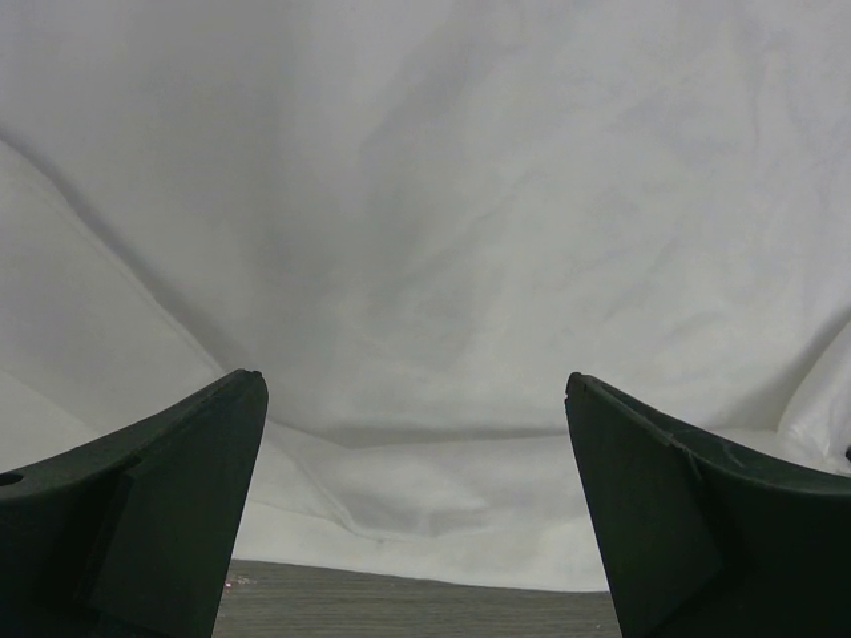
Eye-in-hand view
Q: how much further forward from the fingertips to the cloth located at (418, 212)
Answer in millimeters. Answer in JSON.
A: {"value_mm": 82}
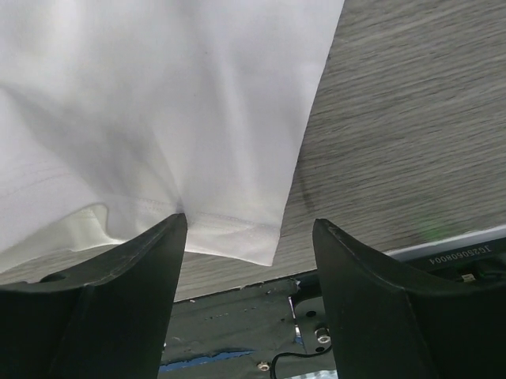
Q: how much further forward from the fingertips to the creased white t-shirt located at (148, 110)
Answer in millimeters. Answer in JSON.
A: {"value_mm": 21}
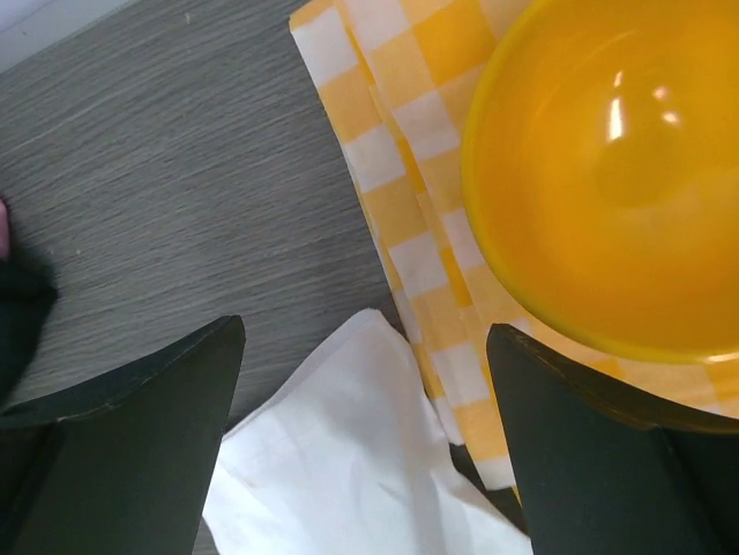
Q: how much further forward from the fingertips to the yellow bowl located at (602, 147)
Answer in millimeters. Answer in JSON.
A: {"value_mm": 54}
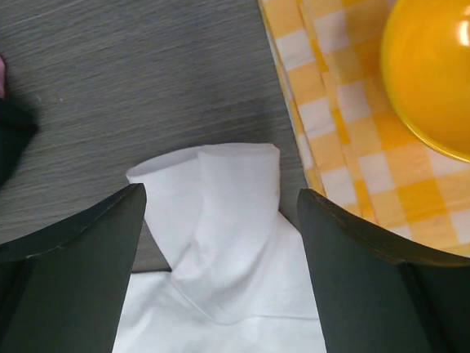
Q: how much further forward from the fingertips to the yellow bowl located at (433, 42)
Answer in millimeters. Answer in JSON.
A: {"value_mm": 87}
